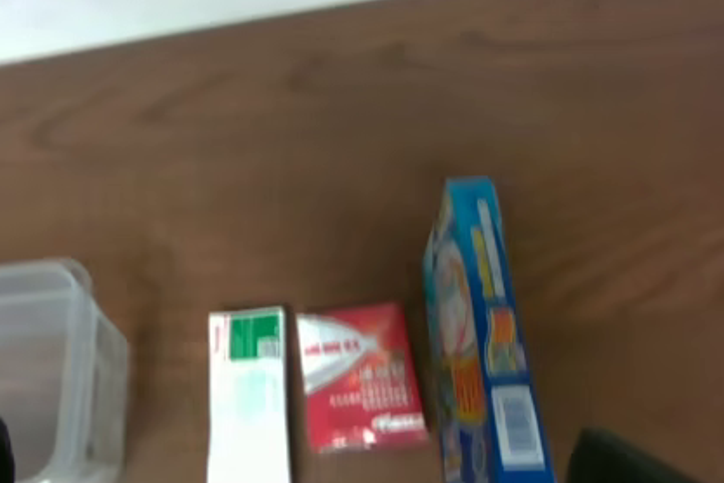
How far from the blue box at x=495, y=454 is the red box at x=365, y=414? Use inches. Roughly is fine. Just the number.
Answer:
4
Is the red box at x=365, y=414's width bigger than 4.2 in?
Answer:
No
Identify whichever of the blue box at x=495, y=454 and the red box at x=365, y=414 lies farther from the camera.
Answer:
red box
